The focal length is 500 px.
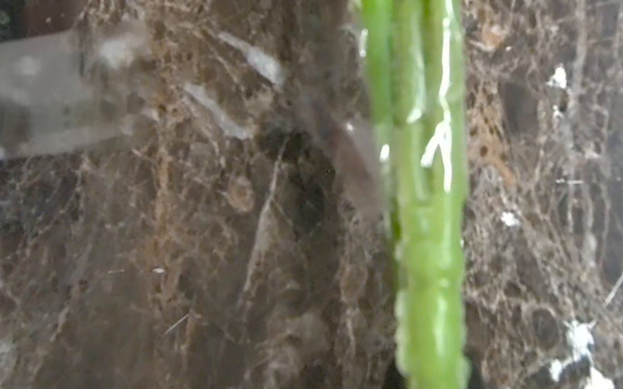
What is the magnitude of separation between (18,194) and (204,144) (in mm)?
56

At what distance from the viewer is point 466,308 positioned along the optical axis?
120mm

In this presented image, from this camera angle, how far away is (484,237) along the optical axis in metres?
0.117

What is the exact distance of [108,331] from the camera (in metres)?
0.154

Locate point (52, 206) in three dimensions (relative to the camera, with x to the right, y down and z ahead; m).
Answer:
(-0.068, 0.001, 0.160)

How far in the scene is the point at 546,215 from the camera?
11.2cm

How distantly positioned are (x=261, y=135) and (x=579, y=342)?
9.0 cm

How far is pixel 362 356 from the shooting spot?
0.424 ft

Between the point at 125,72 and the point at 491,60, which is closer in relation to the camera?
the point at 491,60

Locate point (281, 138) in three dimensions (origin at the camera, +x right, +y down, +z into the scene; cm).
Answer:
(-0.7, -1.4, 13.5)

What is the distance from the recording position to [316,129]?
0.432ft

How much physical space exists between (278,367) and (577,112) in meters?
0.093

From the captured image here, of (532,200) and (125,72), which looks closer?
(532,200)

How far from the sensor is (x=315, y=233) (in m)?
0.133

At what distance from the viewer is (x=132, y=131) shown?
15.1 cm

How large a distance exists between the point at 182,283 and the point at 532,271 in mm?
88

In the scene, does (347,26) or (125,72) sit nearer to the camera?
(347,26)

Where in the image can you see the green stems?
(426, 112)
